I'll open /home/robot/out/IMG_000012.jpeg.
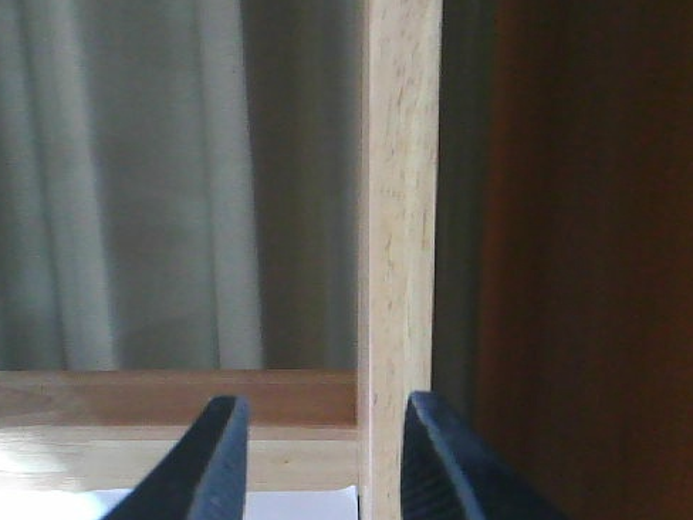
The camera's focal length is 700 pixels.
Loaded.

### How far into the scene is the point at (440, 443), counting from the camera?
~10.2 cm.

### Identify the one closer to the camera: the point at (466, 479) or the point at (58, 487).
The point at (466, 479).

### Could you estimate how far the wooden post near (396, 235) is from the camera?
~15.5 cm.

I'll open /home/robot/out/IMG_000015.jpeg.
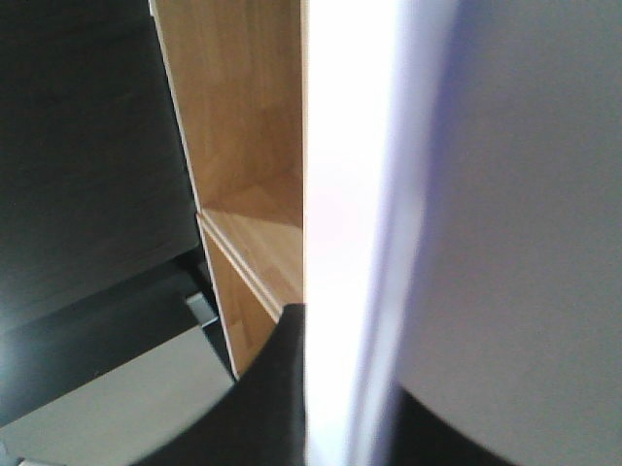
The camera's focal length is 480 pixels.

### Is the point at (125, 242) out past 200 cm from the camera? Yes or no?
No.

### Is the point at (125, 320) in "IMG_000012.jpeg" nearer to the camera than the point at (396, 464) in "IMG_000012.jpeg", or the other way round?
The point at (396, 464) in "IMG_000012.jpeg".

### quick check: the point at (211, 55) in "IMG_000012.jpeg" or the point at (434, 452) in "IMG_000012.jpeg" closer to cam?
The point at (434, 452) in "IMG_000012.jpeg".

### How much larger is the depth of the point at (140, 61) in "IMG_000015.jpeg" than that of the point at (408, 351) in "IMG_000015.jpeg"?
~90.8 cm.

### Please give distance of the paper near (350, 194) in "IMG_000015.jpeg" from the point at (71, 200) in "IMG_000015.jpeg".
~126.2 cm.

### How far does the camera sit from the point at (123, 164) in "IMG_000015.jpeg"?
~119.2 cm.

